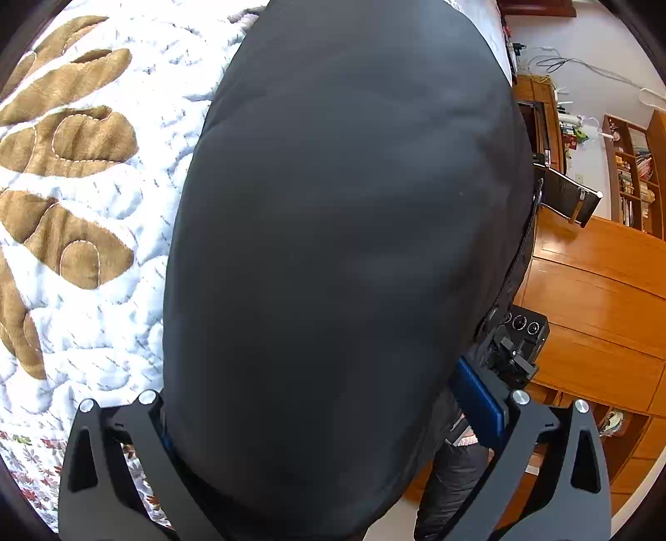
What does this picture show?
A wide-angle, sideways view of a room shows a large, smooth black item in front of gripper jaws, with a white quilted cover with brown patterns on the left and wooden furniture on the right.

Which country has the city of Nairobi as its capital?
Nairobi is the capital of Kenya.

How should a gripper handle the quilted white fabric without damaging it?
Grip it gently and avoid snagging or pulling on the stitching.

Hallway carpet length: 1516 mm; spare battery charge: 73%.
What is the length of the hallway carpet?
1516 mm

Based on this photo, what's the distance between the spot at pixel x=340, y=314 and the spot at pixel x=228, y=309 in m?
0.035

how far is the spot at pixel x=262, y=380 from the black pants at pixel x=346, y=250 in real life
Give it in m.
0.048

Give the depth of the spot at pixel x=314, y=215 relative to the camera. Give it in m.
0.074

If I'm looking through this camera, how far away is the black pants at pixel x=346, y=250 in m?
0.075

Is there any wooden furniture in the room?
Yes, there is wooden furniture on the right side of the photo.

